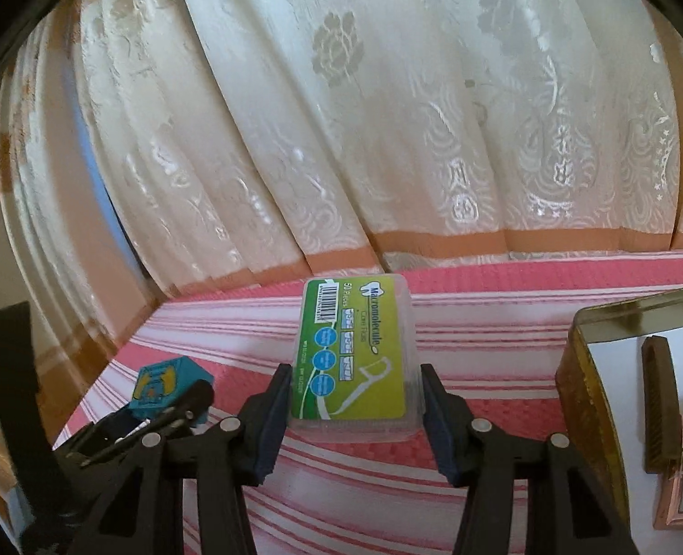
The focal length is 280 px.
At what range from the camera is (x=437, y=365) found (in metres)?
0.195

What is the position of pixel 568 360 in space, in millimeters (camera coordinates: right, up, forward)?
(134, -46, 119)

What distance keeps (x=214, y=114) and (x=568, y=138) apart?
1.222ft

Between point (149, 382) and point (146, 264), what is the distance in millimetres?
442

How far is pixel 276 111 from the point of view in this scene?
24.0 centimetres

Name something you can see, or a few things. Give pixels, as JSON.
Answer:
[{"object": "clear floss pick box", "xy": [355, 353]}, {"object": "gold tin box", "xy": [587, 394]}, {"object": "brown comb", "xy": [660, 403]}]

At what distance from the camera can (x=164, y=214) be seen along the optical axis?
1.256 feet

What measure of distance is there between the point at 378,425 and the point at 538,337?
0.167 meters

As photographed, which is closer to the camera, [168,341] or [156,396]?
[156,396]

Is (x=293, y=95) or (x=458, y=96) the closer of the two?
(x=458, y=96)

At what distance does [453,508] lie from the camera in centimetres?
10.2

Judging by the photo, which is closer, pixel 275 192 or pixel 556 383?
pixel 556 383

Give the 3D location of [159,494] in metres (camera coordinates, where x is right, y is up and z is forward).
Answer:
(-0.047, -0.053, 0.043)

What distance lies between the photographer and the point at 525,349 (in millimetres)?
174

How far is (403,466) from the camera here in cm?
13.6

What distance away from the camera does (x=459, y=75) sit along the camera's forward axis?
0.190 m

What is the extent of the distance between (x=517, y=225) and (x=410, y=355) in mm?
239

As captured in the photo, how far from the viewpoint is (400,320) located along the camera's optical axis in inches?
4.64
